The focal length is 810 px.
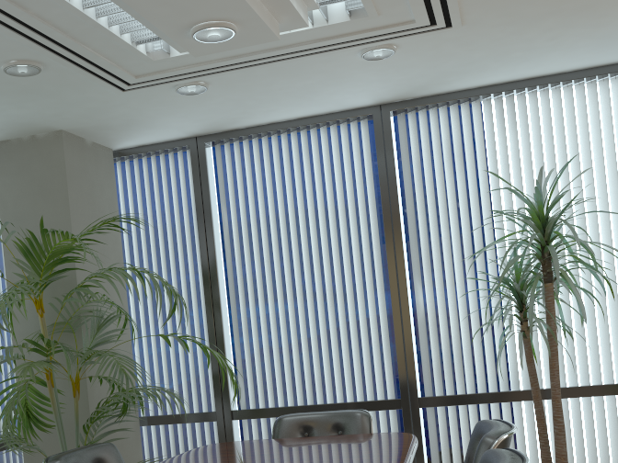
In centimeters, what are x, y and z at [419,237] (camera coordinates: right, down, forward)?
(86, 5, 637)

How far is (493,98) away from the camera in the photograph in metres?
6.33

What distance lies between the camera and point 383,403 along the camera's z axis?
619 centimetres

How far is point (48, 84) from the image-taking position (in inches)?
199

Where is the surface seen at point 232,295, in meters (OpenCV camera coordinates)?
(-0.63, 0.53, 6.65)

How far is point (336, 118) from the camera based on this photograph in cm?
645

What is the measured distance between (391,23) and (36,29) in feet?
6.25

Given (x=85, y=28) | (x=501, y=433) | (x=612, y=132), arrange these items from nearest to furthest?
(x=501, y=433)
(x=85, y=28)
(x=612, y=132)

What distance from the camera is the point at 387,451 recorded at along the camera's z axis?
397cm

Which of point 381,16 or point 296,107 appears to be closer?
point 381,16

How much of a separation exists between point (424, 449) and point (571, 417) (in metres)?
1.11

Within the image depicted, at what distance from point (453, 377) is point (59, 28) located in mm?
3777

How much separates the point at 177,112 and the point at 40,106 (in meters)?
0.98

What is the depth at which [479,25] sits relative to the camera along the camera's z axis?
16.0 feet

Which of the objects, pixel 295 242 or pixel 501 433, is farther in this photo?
pixel 295 242

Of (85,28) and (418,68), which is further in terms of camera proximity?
(418,68)

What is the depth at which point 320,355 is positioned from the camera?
6474 mm

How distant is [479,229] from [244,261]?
74.8 inches

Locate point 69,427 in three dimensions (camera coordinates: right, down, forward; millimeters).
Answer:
(-1788, 1458, 5863)

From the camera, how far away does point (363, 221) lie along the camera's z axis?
644cm

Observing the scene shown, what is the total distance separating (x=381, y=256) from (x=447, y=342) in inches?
33.3

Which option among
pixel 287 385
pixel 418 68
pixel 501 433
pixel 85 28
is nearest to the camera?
pixel 501 433

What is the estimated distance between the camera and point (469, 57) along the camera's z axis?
547cm
